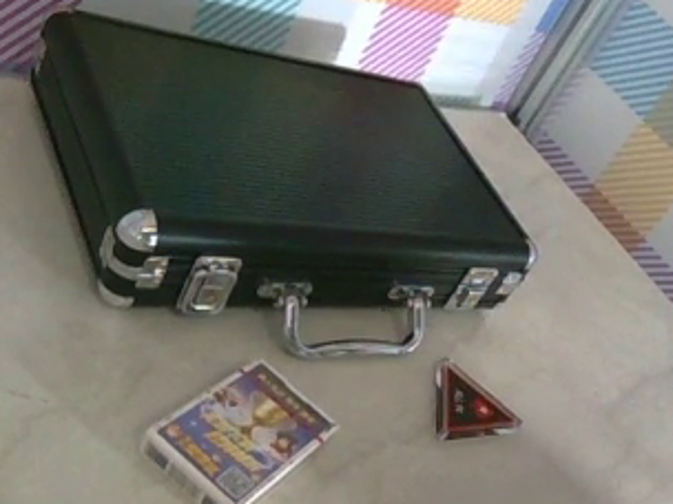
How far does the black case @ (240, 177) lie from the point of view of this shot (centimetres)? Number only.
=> 50.0
